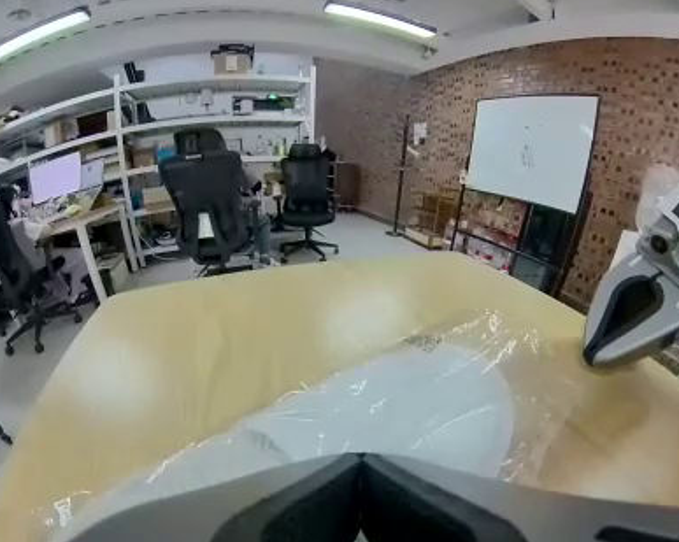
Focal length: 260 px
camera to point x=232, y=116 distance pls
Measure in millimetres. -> 2408 millimetres
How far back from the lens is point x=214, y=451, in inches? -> 4.9 inches
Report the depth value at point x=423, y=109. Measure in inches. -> 137.5 inches
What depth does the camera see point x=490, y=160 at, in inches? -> 85.0 inches
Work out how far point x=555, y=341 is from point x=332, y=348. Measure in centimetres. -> 23.8 centimetres
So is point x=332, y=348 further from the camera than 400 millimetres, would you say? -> no
